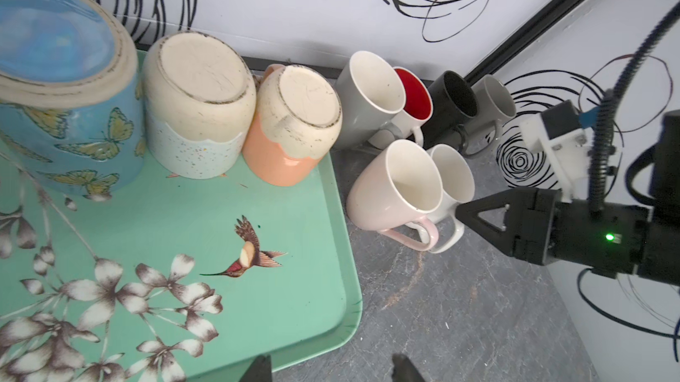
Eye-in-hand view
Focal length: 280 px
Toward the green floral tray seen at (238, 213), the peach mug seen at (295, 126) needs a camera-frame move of 64 mm to the left, 74 mm down and 41 mm forward.
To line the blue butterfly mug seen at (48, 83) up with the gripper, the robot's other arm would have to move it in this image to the right.
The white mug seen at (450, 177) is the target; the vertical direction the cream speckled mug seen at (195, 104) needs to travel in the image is down.
